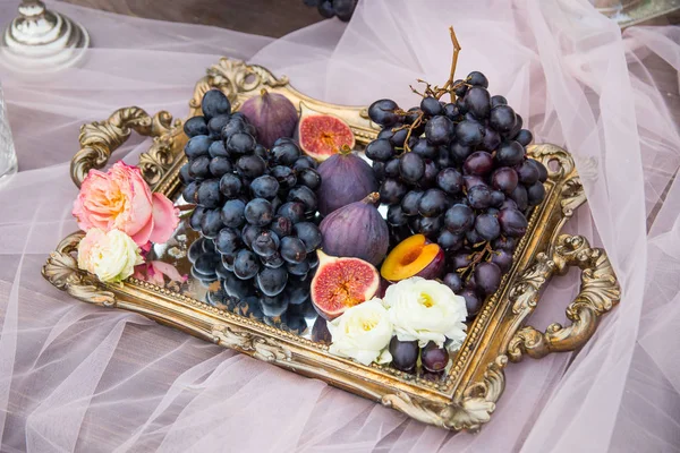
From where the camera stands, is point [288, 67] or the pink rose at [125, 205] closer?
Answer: the pink rose at [125, 205]
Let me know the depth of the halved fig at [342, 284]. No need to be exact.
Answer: 87 cm
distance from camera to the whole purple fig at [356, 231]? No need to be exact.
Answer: 87 cm
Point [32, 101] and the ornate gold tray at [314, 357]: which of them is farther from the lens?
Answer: point [32, 101]
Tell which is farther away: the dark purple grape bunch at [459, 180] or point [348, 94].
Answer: point [348, 94]
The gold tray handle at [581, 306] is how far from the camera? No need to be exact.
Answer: 86 cm
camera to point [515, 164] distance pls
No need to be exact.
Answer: 88 cm
